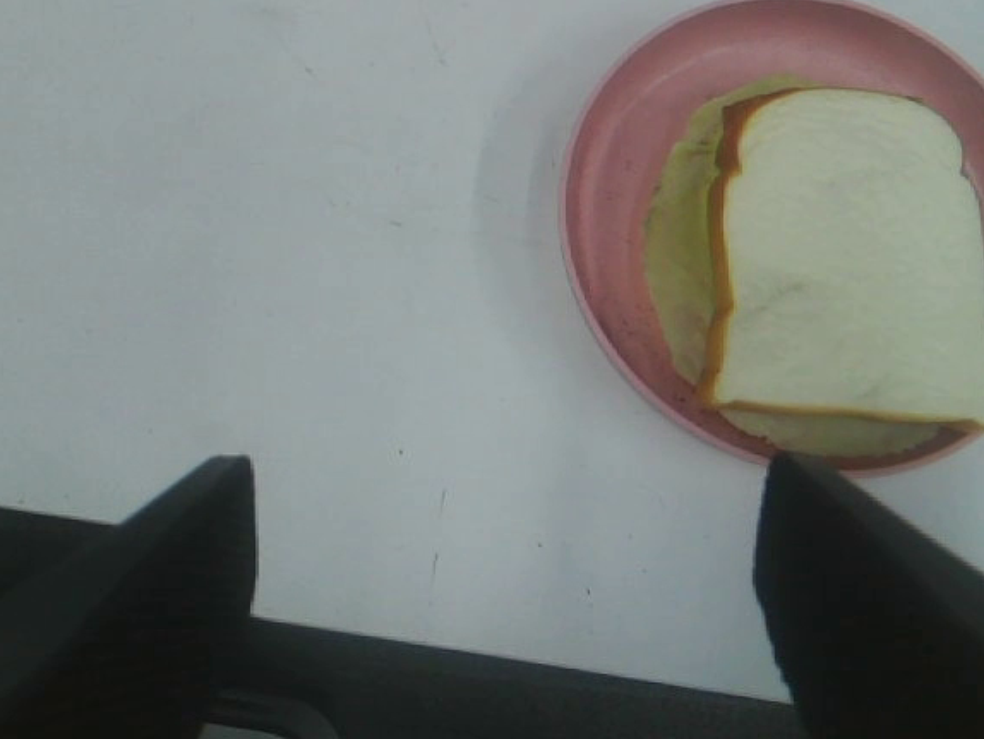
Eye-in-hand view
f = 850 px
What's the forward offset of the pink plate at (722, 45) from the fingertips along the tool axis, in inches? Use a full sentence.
To be level with the pink plate at (722, 45), the gripper must still advance 11.6 in.

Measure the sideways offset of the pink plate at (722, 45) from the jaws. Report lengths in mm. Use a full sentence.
The off-center distance of the pink plate at (722, 45) from the gripper centerline is 100 mm right.

